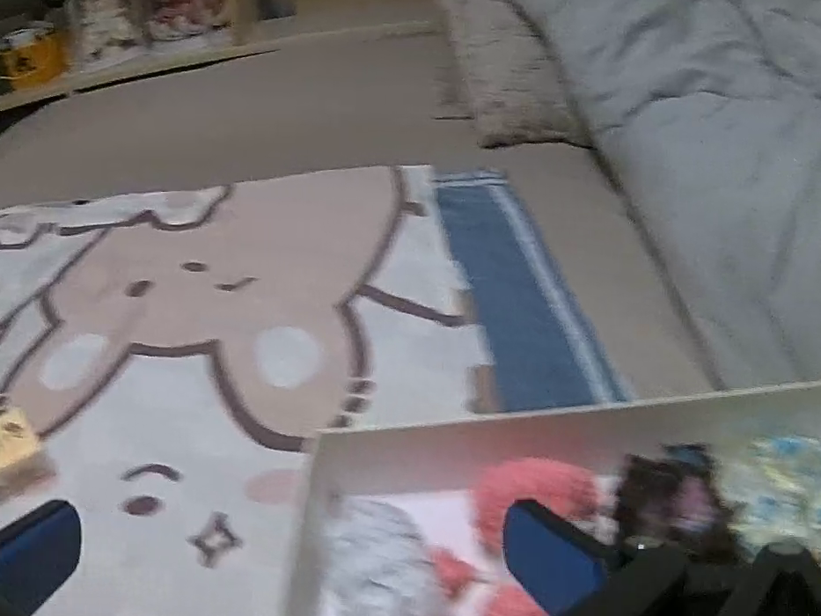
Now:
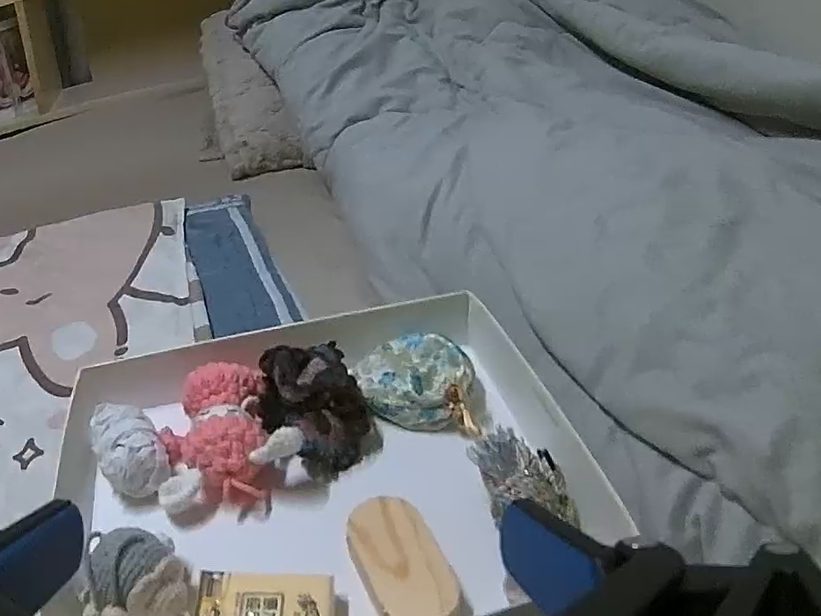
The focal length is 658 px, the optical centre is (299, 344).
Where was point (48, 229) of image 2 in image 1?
[252, 186]
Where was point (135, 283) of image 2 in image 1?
[376, 281]
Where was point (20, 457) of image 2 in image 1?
[203, 542]
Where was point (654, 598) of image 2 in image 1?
on the gripper
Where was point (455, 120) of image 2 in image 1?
[792, 118]
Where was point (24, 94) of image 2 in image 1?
[216, 22]
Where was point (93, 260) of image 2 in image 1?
[315, 237]
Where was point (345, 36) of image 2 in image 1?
out of view
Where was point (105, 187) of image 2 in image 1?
[319, 138]
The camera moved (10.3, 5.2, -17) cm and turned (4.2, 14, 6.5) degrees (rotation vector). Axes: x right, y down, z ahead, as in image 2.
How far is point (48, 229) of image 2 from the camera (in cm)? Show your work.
In image 1: (252, 186)
Lens distortion: too large to triangulate
Depth by eye ≈ 79.1 cm
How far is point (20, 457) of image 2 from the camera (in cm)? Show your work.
In image 1: (203, 542)
Lens distortion: too large to triangulate
Depth by eye ≈ 48.7 cm
